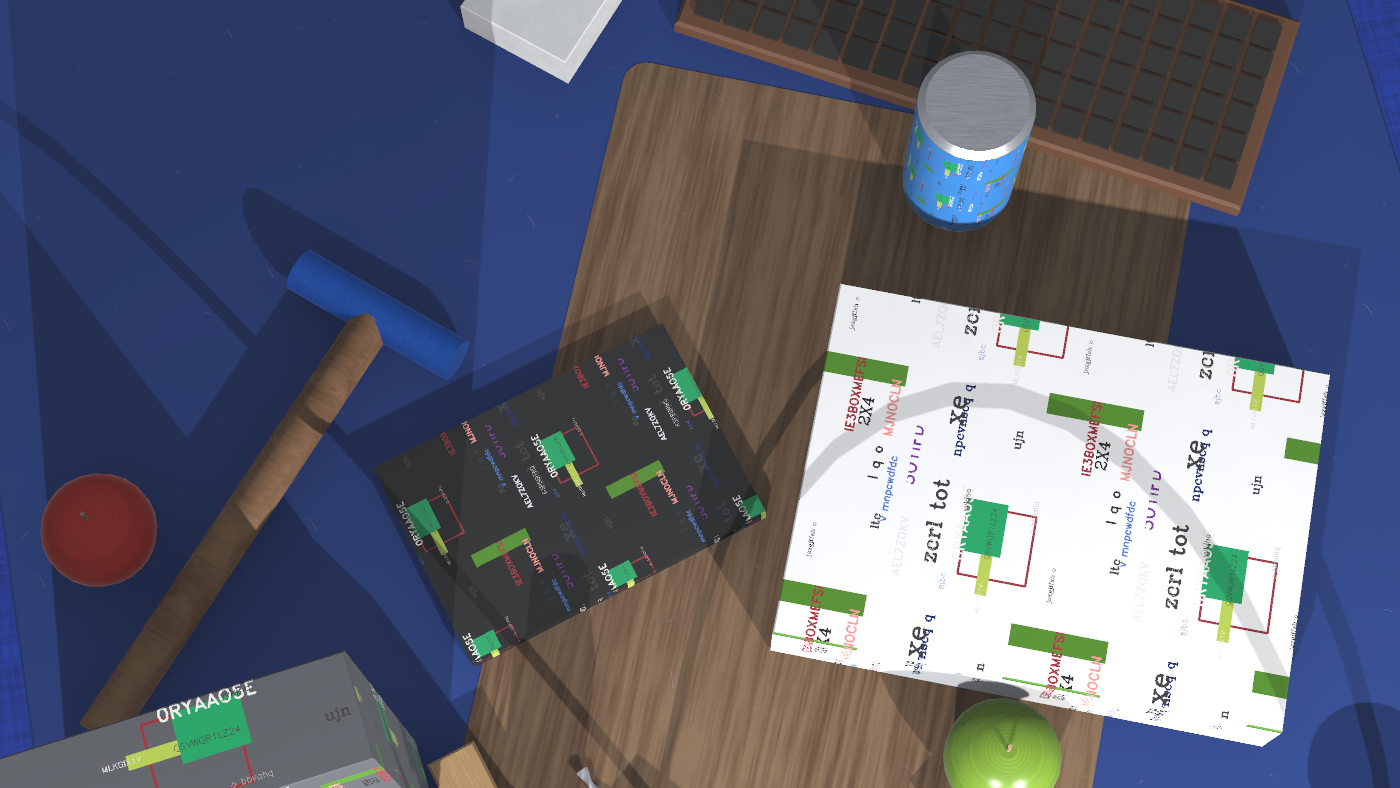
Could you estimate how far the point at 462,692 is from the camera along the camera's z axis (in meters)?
1.41

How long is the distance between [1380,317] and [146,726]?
0.77 metres

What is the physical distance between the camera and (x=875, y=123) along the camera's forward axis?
1506 mm

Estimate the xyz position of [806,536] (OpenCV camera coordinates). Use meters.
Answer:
(0.059, 0.079, 1.379)

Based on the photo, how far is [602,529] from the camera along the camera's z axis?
56.01 inches

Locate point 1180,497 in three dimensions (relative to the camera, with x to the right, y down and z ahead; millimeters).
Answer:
(268, 58, 1384)

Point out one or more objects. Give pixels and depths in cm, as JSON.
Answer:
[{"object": "book", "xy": [569, 494], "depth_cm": 142.9}, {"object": "hammer", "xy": [276, 465], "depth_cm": 142.1}]

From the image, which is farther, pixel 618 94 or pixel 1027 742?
pixel 618 94

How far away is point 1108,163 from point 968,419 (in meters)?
0.20

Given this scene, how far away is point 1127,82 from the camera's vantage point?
4.903 ft

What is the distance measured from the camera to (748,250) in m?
1.48

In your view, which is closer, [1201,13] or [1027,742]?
[1027,742]

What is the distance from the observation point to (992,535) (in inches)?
54.28

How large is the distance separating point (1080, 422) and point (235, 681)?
1.642 ft

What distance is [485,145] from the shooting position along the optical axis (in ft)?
4.93

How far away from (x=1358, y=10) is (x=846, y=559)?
1270mm

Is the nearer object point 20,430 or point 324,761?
point 324,761

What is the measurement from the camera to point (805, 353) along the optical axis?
57.67 inches
